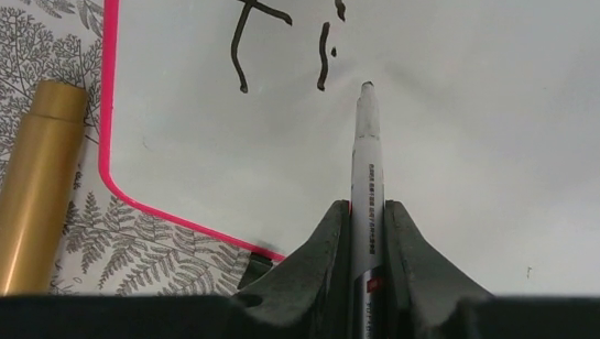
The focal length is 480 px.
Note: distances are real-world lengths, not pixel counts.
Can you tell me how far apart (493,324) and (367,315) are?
0.076m

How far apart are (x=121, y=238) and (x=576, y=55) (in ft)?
0.876

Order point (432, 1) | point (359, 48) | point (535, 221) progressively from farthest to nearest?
point (535, 221) → point (359, 48) → point (432, 1)

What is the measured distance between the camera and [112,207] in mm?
306

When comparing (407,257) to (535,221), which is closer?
(407,257)

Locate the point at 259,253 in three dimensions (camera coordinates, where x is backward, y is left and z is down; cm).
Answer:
(-29.3, 2.3, 5.0)

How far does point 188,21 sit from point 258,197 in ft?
0.330

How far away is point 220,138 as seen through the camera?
0.774ft

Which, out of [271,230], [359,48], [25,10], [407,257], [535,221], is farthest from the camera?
[25,10]

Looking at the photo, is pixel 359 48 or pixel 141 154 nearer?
pixel 359 48

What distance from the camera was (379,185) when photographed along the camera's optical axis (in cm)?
14.2

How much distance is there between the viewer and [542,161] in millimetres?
197

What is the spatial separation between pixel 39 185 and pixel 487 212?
0.236m

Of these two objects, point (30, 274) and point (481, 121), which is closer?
point (481, 121)

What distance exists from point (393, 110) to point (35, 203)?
0.199 meters

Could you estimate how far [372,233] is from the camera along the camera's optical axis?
0.126 meters

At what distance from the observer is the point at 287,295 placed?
7.9 centimetres

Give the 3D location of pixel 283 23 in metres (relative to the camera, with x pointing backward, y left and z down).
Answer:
(-0.185, 0.006, -0.057)

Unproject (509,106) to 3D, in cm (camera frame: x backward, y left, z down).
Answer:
(-18.3, -8.5, -2.6)

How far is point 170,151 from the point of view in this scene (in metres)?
0.251

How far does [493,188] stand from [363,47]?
0.093 m

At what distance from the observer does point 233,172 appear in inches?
9.87

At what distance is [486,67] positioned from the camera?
175 millimetres
